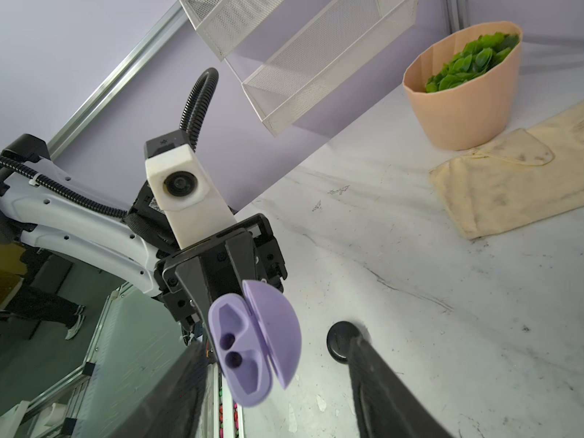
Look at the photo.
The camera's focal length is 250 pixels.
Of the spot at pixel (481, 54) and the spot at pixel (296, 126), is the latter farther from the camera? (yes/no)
Yes
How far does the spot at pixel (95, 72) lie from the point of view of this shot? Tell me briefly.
Depth: 469 millimeters.
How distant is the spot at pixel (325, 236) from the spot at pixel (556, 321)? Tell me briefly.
Estimated: 296 millimeters.
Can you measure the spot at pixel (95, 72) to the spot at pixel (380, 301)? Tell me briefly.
Somewhere around 667 millimeters.
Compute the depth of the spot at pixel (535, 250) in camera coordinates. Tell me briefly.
Close to 298 millimeters.
